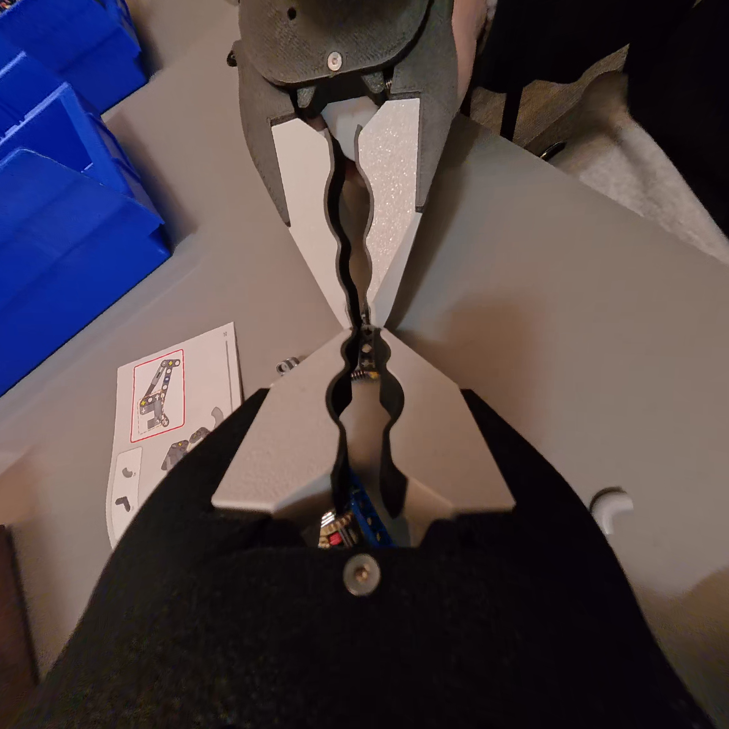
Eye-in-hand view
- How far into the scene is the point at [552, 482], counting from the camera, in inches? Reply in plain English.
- The camera is separated from the point at [552, 482] by 2.7 inches.
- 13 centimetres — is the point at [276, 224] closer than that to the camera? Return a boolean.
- False
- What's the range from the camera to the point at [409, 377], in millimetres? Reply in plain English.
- Measured from the camera, the point at [409, 377] is 102 millimetres away.
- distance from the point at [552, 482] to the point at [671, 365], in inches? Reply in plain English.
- The straight-line distance between the point at [552, 482] and the point at [671, 365] is 5.3 inches.
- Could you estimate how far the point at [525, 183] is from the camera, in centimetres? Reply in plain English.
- Looking through the camera, the point at [525, 183] is about 19.5 centimetres away.
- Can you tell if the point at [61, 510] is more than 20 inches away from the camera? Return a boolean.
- False
